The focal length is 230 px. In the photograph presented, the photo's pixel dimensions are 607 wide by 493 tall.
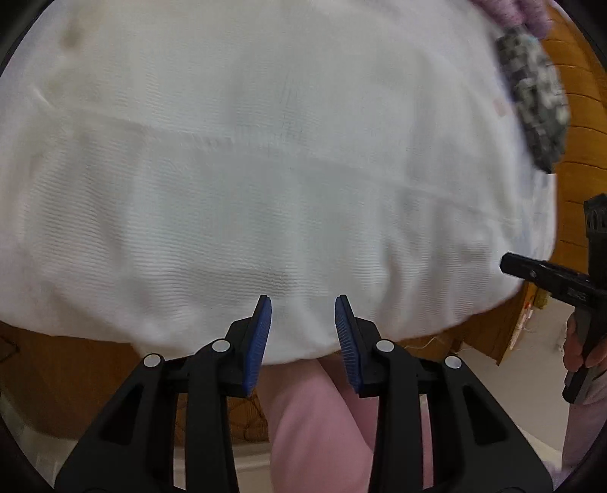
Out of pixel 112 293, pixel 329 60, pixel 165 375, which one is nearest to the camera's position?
pixel 165 375

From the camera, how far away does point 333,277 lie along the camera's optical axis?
0.181m

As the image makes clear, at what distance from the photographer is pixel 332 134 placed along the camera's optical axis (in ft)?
0.549

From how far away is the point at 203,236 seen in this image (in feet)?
0.461

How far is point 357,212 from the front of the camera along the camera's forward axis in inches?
7.23

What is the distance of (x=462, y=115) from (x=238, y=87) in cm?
27.5

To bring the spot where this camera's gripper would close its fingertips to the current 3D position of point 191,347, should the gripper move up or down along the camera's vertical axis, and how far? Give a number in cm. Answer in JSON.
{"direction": "down", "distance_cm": 3.5}

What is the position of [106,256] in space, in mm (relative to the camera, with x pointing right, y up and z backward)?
(-134, -7, -115)

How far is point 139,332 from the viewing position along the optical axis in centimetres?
12.8

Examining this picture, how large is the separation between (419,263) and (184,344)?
0.211m

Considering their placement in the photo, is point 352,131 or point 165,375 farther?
point 352,131

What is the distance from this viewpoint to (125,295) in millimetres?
119

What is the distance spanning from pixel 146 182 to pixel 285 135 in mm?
102

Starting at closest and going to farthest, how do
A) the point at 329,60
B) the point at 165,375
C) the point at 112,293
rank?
1. the point at 165,375
2. the point at 112,293
3. the point at 329,60

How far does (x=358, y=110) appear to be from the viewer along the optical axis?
0.172 metres

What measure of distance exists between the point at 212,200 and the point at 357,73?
0.167 m

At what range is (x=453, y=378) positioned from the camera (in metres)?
0.061

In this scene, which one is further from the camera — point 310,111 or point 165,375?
point 310,111

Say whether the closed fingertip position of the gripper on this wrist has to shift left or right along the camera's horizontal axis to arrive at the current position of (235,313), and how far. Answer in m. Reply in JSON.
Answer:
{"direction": "left", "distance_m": 0.049}

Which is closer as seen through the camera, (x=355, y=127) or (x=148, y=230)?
(x=148, y=230)

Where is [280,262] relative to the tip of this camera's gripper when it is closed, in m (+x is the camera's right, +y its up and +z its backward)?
(-0.018, 0.024, -0.034)

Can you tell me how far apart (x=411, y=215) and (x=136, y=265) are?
22.3 cm

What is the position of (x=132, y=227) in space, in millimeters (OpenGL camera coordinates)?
(-112, 13, -121)

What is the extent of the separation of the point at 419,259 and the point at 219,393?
20.1cm

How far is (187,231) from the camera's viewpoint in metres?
0.136

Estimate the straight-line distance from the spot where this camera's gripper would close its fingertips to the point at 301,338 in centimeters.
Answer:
6.8

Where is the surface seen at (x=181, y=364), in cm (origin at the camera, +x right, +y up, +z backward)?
(-5.0, -4.7, -7.6)
